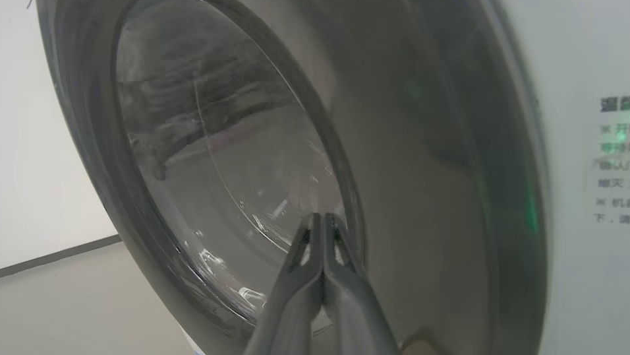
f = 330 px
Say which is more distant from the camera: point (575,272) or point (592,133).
Point (575,272)
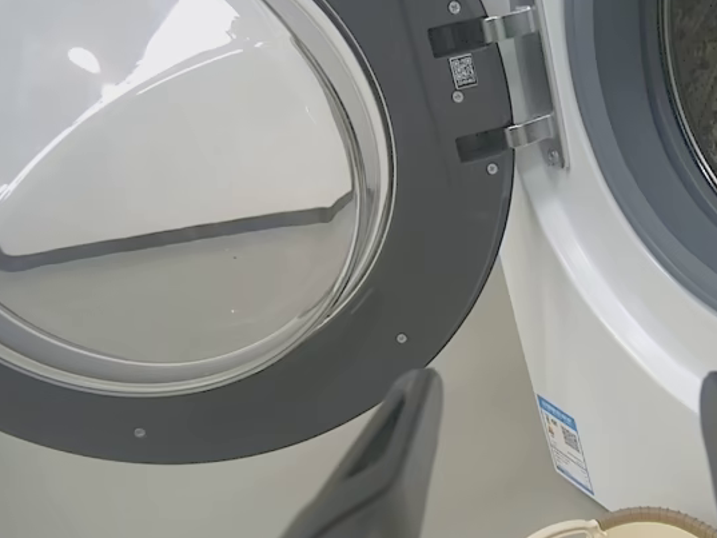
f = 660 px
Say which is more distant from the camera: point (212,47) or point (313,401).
Point (313,401)
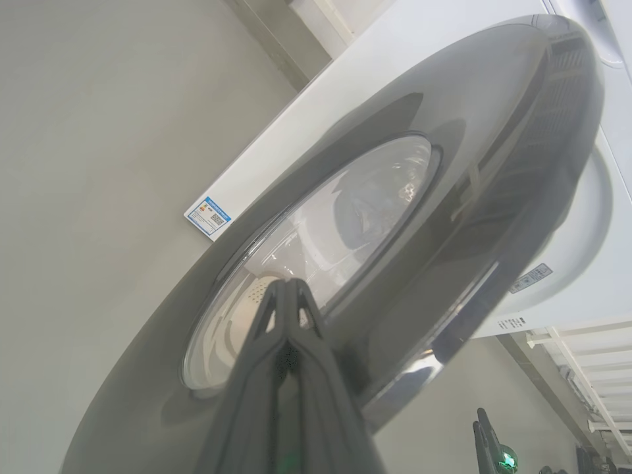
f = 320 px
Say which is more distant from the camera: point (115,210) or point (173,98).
Point (173,98)
